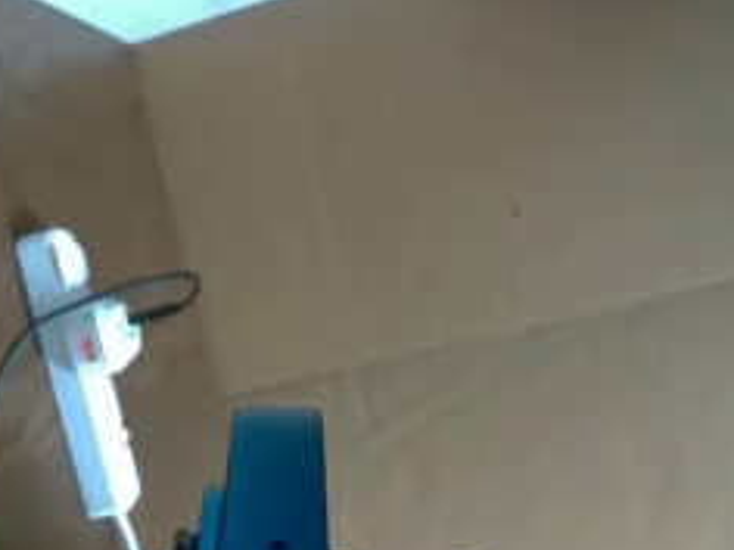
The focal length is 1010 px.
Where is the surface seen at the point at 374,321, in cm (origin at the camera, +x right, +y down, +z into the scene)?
(0.5, 4.9, 108.0)

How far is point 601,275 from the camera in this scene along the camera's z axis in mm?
1051

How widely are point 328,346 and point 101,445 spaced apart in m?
0.418

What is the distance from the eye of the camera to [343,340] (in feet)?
3.556

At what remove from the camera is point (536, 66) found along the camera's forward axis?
1.042 metres

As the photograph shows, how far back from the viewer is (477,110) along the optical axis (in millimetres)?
1052

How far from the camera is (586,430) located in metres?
1.063

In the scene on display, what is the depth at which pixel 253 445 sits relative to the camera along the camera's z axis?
3.72 inches

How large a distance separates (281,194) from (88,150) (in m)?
0.247

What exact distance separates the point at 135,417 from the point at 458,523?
0.403 metres

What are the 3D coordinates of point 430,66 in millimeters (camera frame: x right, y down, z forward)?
(62, -216, 1055)

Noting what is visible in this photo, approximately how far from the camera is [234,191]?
3.568ft

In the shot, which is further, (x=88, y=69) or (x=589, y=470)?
(x=589, y=470)

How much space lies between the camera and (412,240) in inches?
42.13

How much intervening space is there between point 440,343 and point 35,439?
0.516m

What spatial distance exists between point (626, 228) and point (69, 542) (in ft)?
2.083

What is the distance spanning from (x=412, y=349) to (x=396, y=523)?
186 millimetres

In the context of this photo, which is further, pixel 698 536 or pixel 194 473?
pixel 698 536

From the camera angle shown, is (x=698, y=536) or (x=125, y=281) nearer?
(x=125, y=281)

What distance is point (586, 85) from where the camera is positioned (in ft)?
3.401

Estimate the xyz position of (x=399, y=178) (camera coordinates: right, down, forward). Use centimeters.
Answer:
(3.1, -10.1, 106.7)
